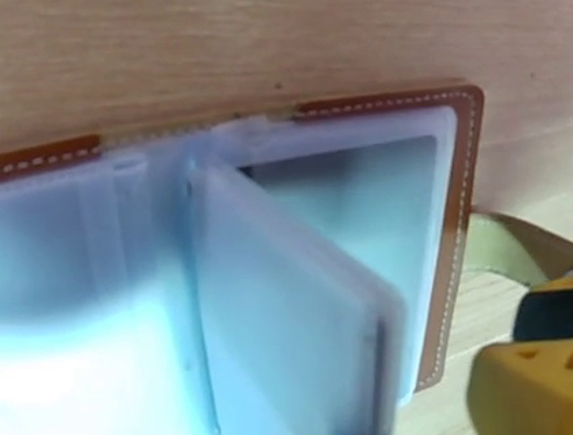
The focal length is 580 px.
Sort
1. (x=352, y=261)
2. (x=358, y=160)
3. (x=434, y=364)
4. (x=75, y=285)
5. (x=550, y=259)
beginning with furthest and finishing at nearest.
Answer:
(x=434, y=364) → (x=550, y=259) → (x=358, y=160) → (x=75, y=285) → (x=352, y=261)

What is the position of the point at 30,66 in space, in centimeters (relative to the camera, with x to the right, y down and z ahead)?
(-4.8, -2.6, 9.5)

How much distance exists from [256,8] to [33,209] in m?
0.058

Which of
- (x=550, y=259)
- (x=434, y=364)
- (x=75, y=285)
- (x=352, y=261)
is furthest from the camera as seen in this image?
(x=434, y=364)

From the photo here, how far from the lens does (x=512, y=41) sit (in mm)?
149

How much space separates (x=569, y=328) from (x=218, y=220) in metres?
0.093

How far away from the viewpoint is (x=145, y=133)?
0.112m

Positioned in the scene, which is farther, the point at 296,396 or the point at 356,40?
the point at 356,40

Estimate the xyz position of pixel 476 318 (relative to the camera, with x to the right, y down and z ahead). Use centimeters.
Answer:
(6.7, 3.7, 19.7)

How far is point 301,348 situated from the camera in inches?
3.52

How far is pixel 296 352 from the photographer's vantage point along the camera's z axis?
92mm

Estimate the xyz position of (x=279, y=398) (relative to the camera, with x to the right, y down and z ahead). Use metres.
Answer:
(-0.002, 0.033, 0.103)

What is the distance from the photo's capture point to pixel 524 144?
6.72 inches

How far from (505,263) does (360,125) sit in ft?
0.247

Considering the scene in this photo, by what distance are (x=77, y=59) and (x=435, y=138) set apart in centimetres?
8.9

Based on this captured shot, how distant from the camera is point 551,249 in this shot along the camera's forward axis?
0.155 meters

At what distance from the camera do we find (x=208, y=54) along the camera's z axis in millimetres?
111

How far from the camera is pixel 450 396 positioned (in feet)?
0.698

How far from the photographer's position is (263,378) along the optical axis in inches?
4.18

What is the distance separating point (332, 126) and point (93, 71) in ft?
0.174

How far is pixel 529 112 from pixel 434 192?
47mm

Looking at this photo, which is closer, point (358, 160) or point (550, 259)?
point (358, 160)

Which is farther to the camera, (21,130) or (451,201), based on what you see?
(451,201)
